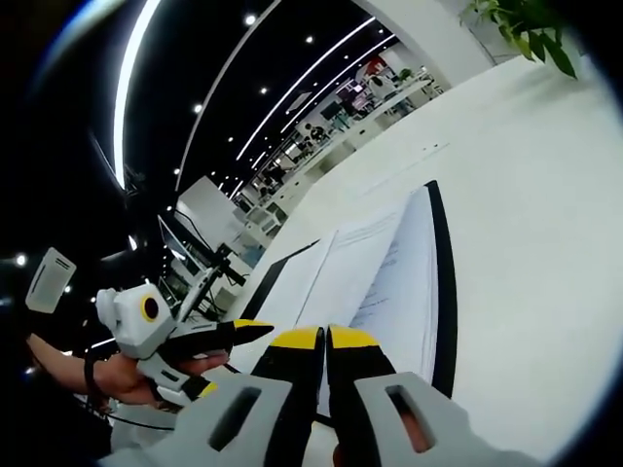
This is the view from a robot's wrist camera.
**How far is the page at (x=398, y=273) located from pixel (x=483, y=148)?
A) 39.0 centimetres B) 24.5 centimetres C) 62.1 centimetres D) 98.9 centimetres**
B

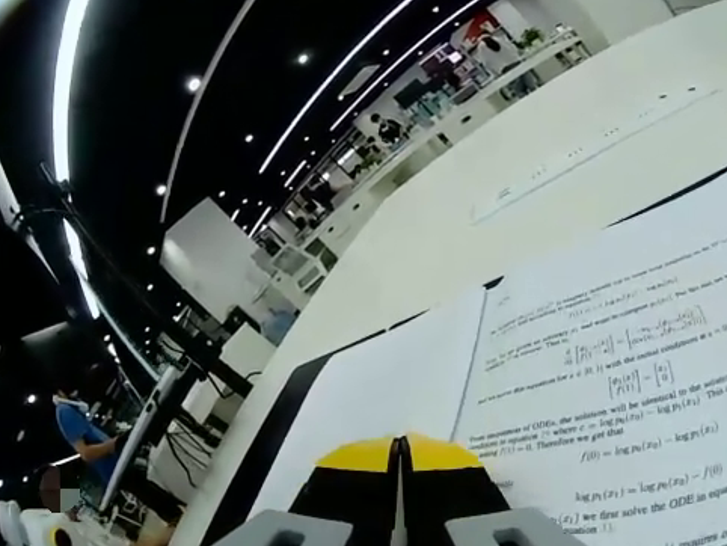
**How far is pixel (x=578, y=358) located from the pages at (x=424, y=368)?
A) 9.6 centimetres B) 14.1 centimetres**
A

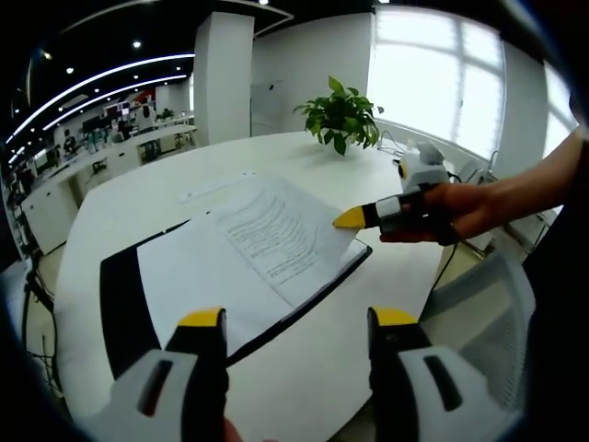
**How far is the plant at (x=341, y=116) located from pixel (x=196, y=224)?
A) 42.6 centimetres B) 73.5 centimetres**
B

